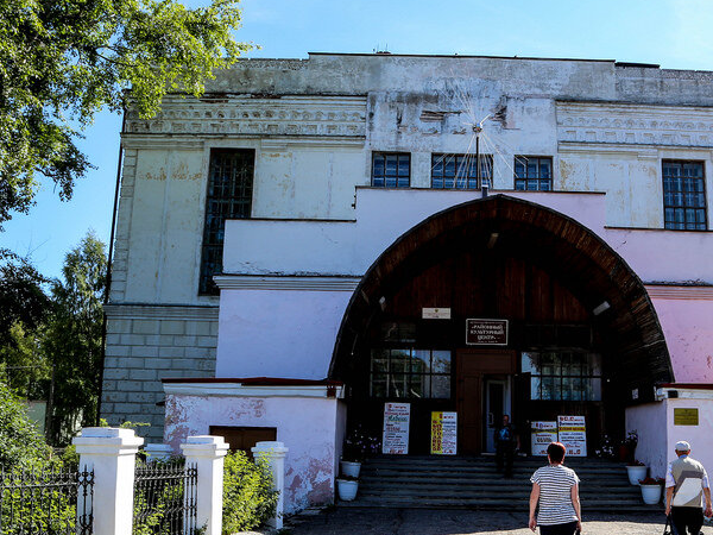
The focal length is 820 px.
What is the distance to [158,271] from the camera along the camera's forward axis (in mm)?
25829

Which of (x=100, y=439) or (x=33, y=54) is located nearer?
(x=100, y=439)

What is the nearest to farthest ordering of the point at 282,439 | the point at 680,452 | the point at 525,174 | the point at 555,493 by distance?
the point at 555,493
the point at 680,452
the point at 282,439
the point at 525,174

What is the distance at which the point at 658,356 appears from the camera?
18162mm

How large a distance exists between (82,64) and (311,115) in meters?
6.85

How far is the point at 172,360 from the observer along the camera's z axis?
25.1 m

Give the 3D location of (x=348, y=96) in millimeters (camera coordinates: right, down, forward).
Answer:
(-204, -5363, 26132)

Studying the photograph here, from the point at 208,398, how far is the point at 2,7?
919 cm

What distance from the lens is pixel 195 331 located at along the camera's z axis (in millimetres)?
25226

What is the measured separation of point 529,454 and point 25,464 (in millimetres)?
13872

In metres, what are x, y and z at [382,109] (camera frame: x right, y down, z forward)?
(0.84, -4.96, 26.04)

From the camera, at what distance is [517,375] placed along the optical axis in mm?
22188

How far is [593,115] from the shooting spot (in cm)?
2563

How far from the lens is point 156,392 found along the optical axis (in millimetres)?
24905

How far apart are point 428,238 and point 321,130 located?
772 centimetres

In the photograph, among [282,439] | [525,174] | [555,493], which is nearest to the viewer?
[555,493]

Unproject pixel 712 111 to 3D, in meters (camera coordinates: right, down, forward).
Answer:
(11.42, -5.03, 25.42)

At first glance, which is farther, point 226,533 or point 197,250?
point 197,250

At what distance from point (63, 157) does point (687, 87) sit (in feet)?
62.4

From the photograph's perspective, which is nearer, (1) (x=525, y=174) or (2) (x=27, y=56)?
(2) (x=27, y=56)

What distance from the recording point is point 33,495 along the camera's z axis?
7550 mm

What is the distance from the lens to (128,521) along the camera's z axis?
8483 mm

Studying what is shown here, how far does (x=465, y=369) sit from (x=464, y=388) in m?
0.52
